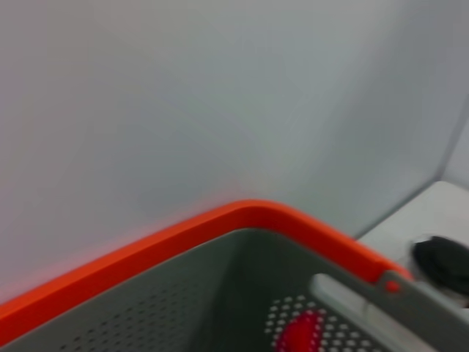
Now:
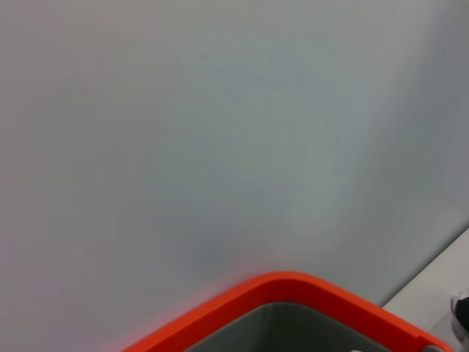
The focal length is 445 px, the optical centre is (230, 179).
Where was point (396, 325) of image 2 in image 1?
[359, 251]
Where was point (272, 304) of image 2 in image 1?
[246, 230]
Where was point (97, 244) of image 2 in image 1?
[83, 150]
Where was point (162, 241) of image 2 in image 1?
[146, 156]
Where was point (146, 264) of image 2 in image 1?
[129, 177]
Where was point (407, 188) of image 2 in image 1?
[381, 136]
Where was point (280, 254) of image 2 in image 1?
[256, 185]
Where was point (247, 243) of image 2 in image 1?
[226, 169]
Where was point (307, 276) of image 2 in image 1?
[280, 206]
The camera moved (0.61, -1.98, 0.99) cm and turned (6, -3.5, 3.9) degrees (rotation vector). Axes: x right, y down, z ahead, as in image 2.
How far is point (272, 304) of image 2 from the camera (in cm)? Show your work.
Same point in image 1: (246, 230)
Lens distortion: small
With the camera's turn undone = (246, 230) rotated by (-6, 3.5, -3.9) degrees = (279, 276)
Disparity in y = 276 - 304 = -28 px
Pixels from centre = 276 - 179 = 97 px
Depth = (focal length * move down - pixels from centre * move ahead) / disparity = (445 * (-1.98) - 97 * 0.99) / (-28) = (-881.1 - 96.03) / (-28) = -977.13 / (-28) = 34.9 cm
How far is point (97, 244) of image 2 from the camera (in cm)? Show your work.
Same point in image 1: (83, 150)
Lens distortion: small
With the camera's turn undone = (83, 150) rotated by (-6, 3.5, -3.9) degrees = (113, 206)
Disparity in y = 206 - 244 = -38 px
Pixels from centre = 206 - 179 = 27 px
Depth = (focal length * move down - pixels from centre * move ahead) / disparity = (445 * (-1.98) - 27 * 0.99) / (-38) = (-881.1 - 26.73) / (-38) = -907.83 / (-38) = 23.9 cm
